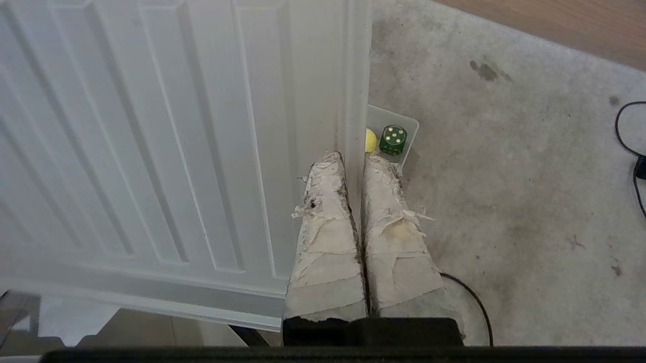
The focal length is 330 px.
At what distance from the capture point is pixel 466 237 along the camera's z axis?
2.138ft

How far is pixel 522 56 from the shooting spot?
78.1cm

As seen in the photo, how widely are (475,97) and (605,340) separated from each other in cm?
53.9

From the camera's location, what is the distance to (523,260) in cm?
62.9

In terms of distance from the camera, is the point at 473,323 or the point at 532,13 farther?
the point at 532,13

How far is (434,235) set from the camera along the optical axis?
65.9cm

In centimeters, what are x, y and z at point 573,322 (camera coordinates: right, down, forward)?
(45.9, 25.3, 58.8)

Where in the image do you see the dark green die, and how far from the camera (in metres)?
(393, 139), 0.680 metres

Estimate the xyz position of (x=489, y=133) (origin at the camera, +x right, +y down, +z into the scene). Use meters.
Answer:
(0.373, -0.115, 0.721)

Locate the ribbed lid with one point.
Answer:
(177, 136)

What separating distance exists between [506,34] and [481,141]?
31.8cm

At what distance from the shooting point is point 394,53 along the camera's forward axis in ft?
2.66

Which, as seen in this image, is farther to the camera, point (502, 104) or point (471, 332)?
point (502, 104)

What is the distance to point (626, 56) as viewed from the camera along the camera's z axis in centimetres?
76.4

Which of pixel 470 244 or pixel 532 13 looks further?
pixel 532 13

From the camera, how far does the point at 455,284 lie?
2.056 feet

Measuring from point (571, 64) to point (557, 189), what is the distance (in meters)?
0.33

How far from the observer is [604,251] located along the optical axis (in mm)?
623

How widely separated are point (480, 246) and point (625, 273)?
0.27 metres
